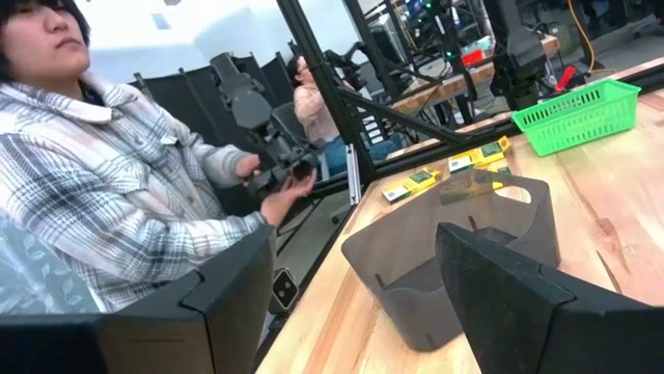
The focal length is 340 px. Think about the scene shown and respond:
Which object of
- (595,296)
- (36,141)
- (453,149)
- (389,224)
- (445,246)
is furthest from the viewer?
(453,149)

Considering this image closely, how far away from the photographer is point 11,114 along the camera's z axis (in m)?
0.559

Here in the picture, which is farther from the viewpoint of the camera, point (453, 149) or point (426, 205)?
point (453, 149)

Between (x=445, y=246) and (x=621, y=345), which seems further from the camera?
(x=445, y=246)

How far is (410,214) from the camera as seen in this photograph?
0.400 meters

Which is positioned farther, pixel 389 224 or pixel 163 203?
pixel 163 203

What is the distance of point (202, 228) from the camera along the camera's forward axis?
1.929ft

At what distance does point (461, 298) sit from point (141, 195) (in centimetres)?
62.8

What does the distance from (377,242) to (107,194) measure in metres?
0.440

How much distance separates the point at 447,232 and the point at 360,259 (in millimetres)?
296

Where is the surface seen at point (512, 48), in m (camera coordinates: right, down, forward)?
(0.319, -0.249, 0.594)

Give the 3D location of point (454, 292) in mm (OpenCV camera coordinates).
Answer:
(33, 28, 89)

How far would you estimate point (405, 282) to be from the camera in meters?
0.401

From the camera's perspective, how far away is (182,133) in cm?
82.4

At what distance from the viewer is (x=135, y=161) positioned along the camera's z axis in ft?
2.076

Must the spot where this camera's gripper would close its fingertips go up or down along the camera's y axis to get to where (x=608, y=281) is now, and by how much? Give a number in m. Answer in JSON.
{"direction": "down", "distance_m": 0.060}

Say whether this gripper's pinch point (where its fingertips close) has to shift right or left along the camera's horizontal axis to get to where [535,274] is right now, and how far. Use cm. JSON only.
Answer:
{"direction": "right", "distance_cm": 3.2}

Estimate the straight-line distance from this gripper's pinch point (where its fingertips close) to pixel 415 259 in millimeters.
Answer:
326

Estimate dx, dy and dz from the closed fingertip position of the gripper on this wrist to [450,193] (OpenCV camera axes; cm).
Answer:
(12.9, -1.2, 28.9)

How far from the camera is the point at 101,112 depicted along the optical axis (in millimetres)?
634

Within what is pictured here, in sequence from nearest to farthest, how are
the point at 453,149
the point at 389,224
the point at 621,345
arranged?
the point at 621,345 → the point at 389,224 → the point at 453,149

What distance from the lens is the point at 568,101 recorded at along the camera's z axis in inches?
22.14

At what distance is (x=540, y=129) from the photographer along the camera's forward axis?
0.507 meters

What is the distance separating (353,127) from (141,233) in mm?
465

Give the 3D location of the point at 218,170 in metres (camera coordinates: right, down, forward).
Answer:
(-0.292, -0.045, 0.860)

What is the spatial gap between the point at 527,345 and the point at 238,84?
600 mm

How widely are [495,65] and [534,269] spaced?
67.4 cm
